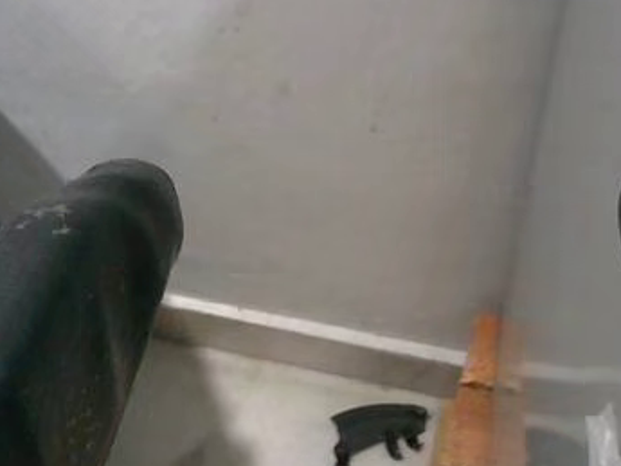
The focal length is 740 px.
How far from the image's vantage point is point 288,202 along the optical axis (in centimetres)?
82.2

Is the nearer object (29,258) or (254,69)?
(29,258)

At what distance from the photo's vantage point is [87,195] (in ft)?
0.27

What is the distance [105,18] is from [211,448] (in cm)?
53.2

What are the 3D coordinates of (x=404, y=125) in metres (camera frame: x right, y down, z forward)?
(0.092, -0.106, 0.708)

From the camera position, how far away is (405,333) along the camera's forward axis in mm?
928

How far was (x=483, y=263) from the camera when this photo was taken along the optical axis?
2.674ft

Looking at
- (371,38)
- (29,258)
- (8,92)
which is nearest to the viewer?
(29,258)

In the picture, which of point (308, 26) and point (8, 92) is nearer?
point (308, 26)

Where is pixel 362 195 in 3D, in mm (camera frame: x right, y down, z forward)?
(57, -41, 789)

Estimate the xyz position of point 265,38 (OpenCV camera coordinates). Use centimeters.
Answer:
(-4.2, -18.3, 68.0)

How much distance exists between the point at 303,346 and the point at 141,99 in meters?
0.39

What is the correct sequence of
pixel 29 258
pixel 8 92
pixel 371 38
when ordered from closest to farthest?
pixel 29 258, pixel 371 38, pixel 8 92

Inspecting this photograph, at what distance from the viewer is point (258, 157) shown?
788 mm

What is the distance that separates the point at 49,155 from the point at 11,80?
0.342 ft

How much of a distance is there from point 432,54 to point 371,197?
0.20 meters

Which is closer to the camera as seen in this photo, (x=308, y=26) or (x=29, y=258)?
(x=29, y=258)

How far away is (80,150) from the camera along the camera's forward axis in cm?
84.9

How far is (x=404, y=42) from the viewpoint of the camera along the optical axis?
2.104 feet

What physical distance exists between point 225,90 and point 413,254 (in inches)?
11.00

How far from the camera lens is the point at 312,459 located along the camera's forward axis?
923mm

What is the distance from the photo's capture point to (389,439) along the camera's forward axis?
3.035ft

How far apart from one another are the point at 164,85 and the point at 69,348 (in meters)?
0.71
